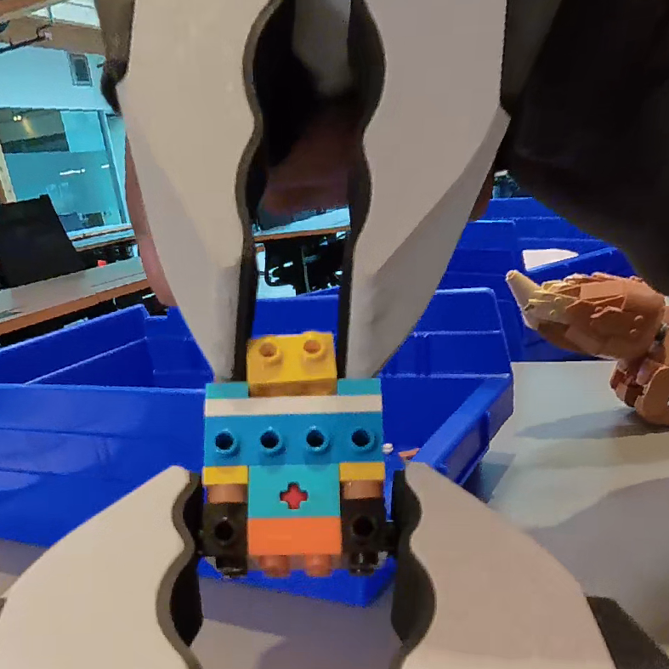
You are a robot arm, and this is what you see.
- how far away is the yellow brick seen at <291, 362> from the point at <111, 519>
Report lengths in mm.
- ~44 millimeters
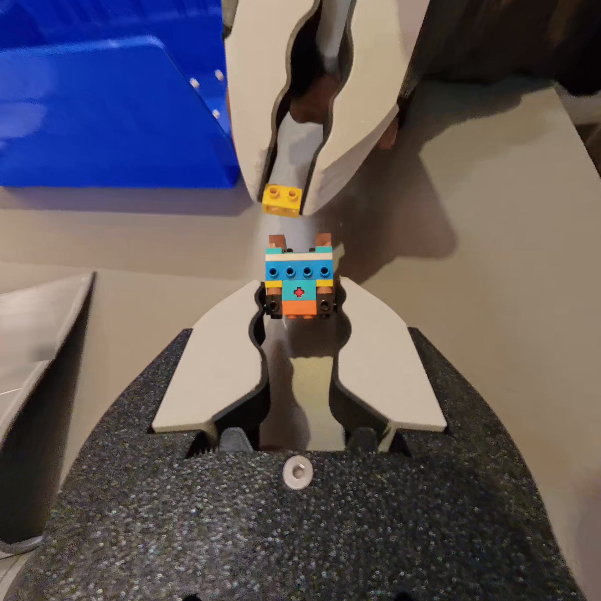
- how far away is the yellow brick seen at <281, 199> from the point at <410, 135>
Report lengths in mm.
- ~188 millimeters
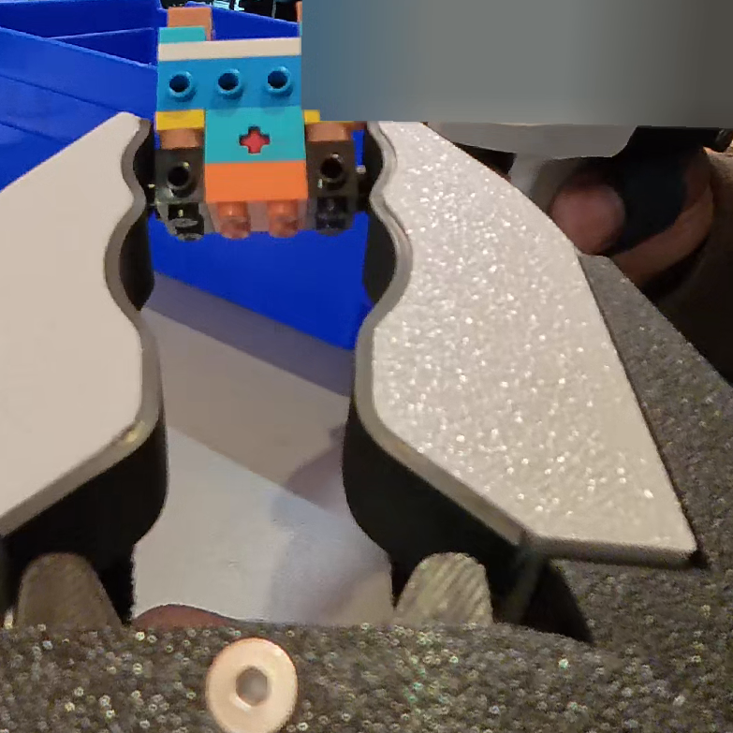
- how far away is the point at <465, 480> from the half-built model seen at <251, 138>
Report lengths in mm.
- ~66 millimeters
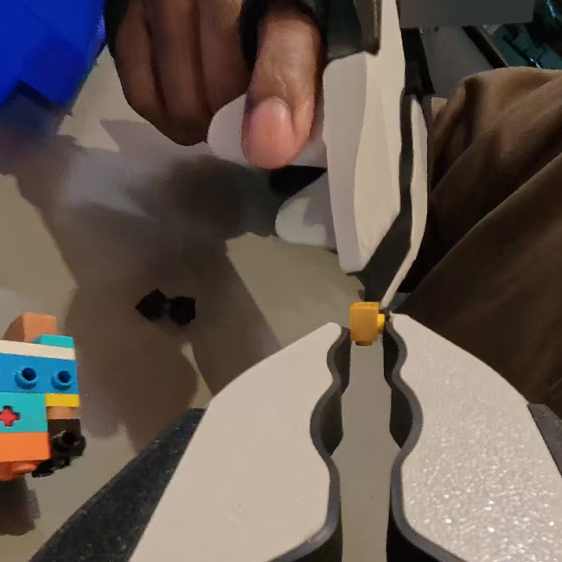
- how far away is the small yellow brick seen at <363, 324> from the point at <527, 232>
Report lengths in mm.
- ~244 millimeters
